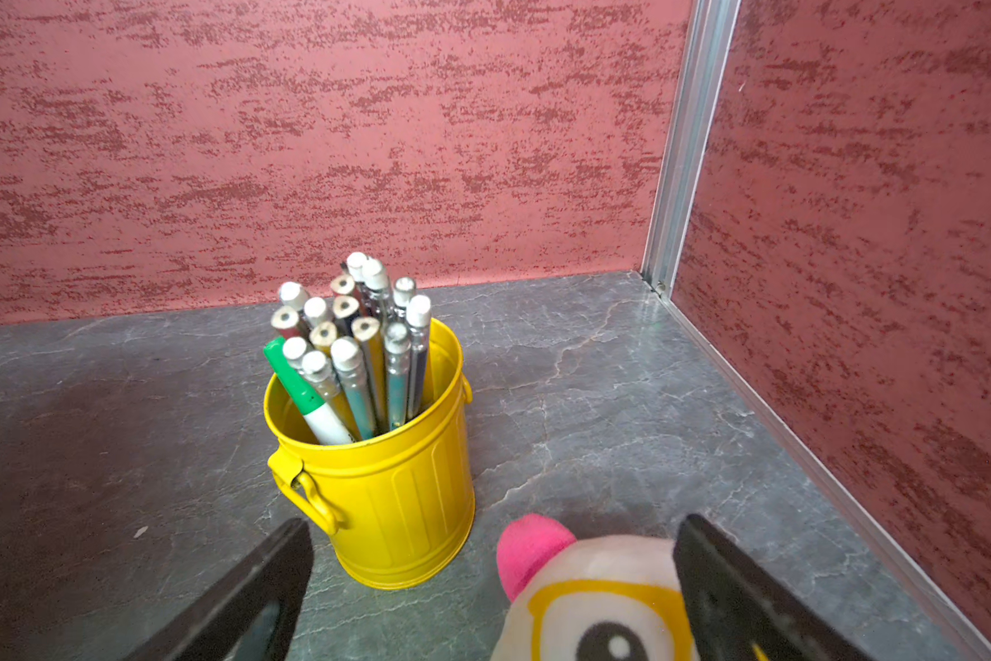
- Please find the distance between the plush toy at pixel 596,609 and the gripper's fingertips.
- 0.067 metres
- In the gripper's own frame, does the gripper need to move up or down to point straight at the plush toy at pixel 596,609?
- down
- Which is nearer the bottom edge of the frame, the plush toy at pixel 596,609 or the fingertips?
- the plush toy at pixel 596,609
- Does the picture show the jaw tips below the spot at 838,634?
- no
